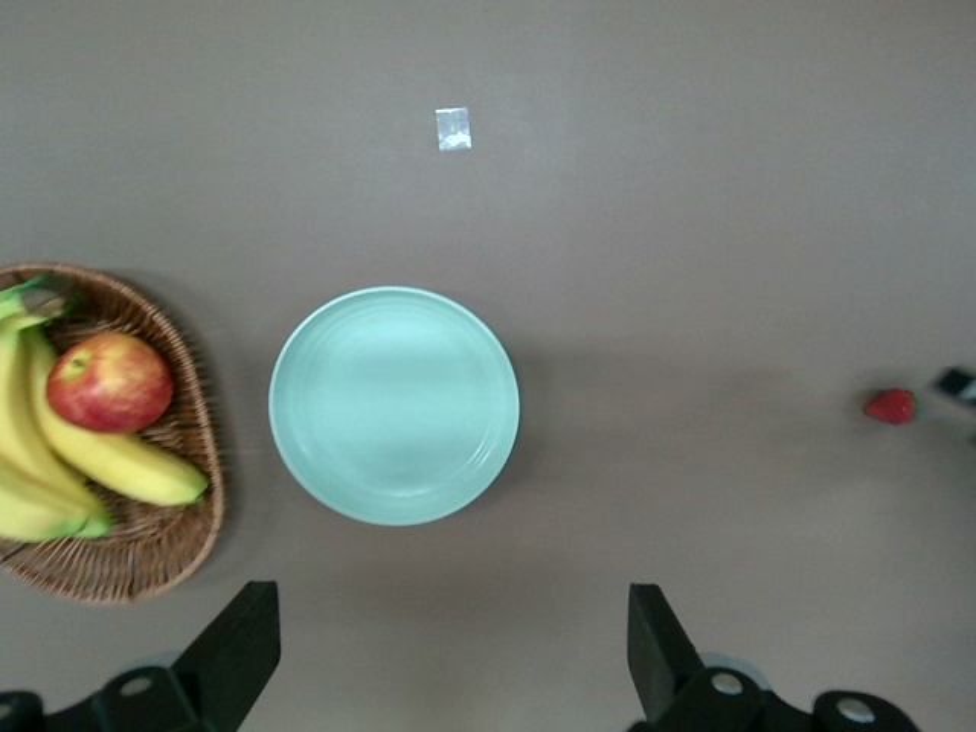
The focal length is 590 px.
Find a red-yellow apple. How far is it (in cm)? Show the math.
Pixel: (110, 385)
Edge pixels: (110, 331), (110, 430)
Size in pixels = 430 - 331 = 99 px
True size ≈ 7.1 cm
Depth = focal length · true size / size in pixels = 590 · 7.1 / 99 = 42.3 cm
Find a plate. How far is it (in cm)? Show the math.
Pixel: (394, 395)
Edge pixels: (270, 405), (519, 405)
Size in pixels = 519 - 270 = 249 px
True size ≈ 19.7 cm
Depth = focal length · true size / size in pixels = 590 · 19.7 / 249 = 46.7 cm
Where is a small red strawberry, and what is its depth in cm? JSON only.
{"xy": [892, 404], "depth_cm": 49.1}
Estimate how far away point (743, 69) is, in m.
0.45
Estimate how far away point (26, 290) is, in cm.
38.6
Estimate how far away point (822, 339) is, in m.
0.50
